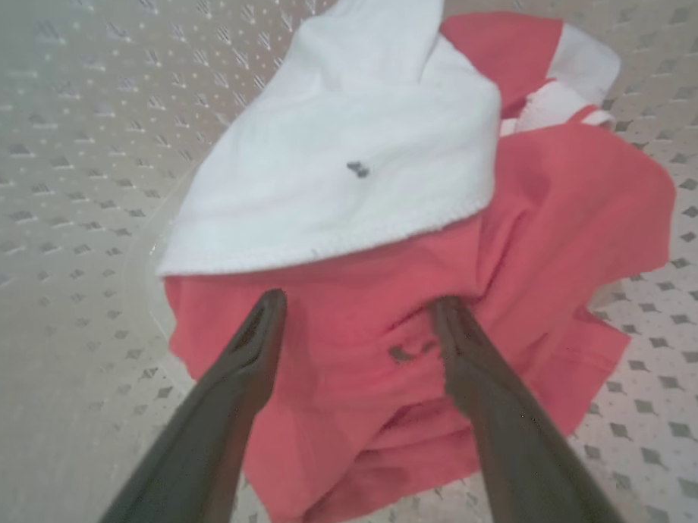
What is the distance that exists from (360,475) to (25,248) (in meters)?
0.150

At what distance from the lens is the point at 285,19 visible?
133 millimetres

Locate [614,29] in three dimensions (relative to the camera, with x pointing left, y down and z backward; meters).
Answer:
(-0.090, -0.079, -0.116)

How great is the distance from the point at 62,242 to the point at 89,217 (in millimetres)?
14

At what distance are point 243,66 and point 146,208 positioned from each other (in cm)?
7.8

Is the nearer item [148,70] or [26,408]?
[148,70]

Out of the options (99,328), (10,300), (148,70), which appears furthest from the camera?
(99,328)

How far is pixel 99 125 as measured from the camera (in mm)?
126

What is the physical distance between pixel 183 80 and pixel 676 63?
165 millimetres

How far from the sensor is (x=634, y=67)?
12.0 cm

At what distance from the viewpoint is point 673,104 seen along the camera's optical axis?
11.7cm

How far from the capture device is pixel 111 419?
17.9 centimetres

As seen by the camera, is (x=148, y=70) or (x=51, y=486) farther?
(x=51, y=486)

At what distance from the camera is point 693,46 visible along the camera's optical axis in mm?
101

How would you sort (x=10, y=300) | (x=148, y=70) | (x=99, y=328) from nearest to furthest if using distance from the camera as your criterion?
1. (x=148, y=70)
2. (x=10, y=300)
3. (x=99, y=328)

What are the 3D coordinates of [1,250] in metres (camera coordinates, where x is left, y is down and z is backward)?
(0.119, -0.004, -0.129)

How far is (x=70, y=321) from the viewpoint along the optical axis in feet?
0.563

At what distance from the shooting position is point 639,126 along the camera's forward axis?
0.132 metres

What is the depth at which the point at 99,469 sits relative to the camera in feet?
0.531

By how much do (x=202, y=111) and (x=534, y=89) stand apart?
122 millimetres

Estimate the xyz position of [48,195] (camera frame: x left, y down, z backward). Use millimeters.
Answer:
(105, -23, -132)

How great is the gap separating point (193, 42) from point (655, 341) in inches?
7.99
